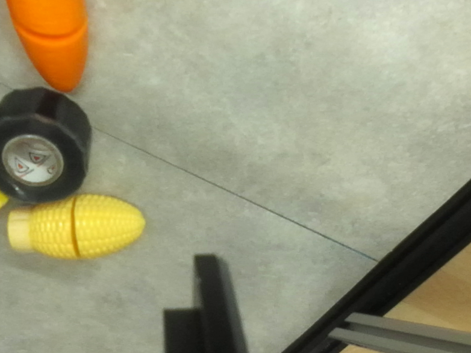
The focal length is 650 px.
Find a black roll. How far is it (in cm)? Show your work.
Position in the image: (37, 134)
Edge pixels: (19, 199), (54, 92)
Size in the image = sqrt((54 - 19)^2 + (199 - 92)^2) = 113 px
Real size ≈ 6.2 cm
Distance = focal length * real size / size in the image = 650 * 6.2 / 113 = 35.7 cm
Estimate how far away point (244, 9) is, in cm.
31.2
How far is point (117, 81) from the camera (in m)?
0.339
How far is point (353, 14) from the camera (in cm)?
31.1
